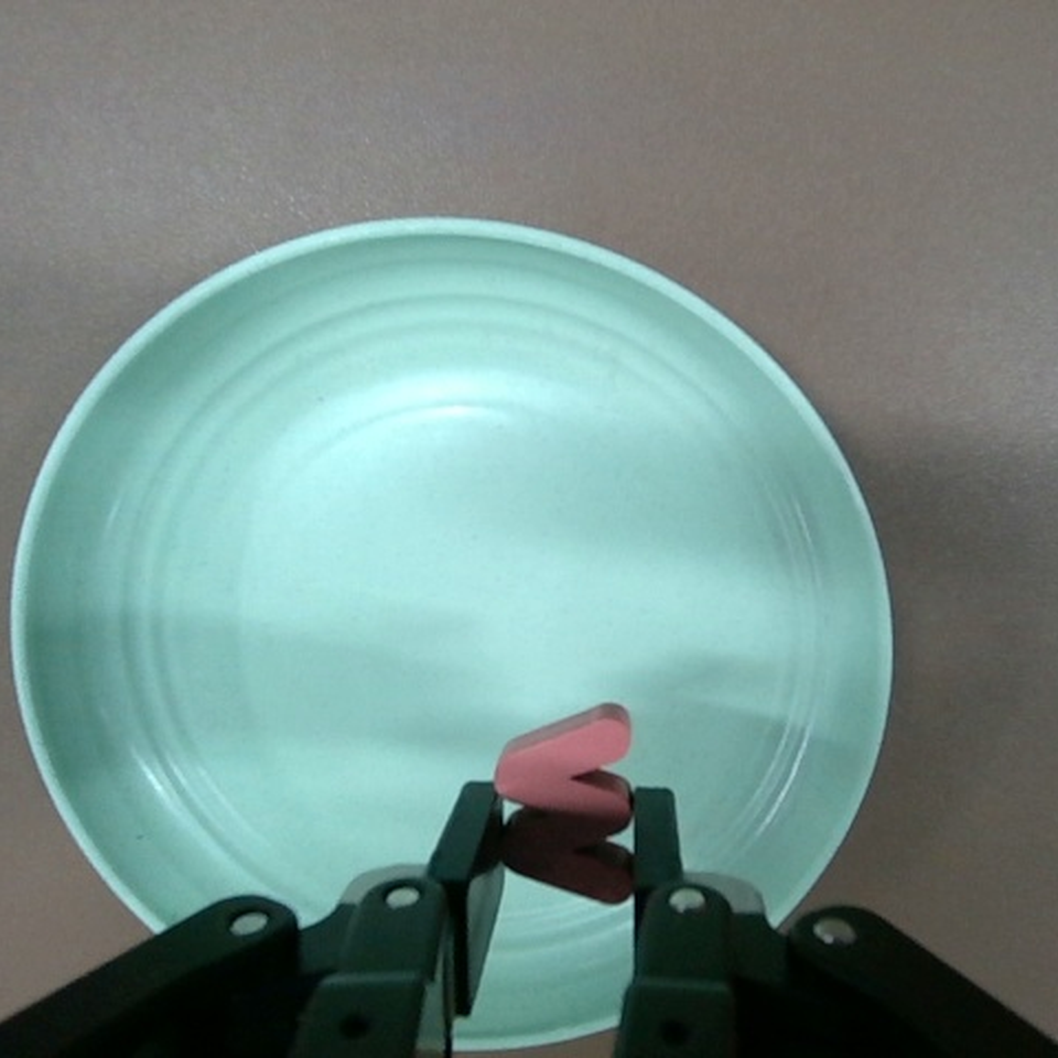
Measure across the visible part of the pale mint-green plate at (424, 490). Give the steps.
True size ≈ 19.1 cm
Edges: (17, 578), (881, 563)
Apparent size = √((881 − 17)² + (578 − 563)²) = 864 px
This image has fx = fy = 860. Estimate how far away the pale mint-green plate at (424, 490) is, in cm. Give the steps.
Distance from the camera = focal length × true size / apparent size = 860 × 19.1 / 864 = 19.0 cm
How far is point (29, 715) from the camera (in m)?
0.19
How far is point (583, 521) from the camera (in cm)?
21.1
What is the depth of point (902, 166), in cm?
19.9
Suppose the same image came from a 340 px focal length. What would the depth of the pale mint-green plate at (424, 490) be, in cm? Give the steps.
Distance from the camera = focal length × true size / apparent size = 340 × 19.1 / 864 = 7.5 cm
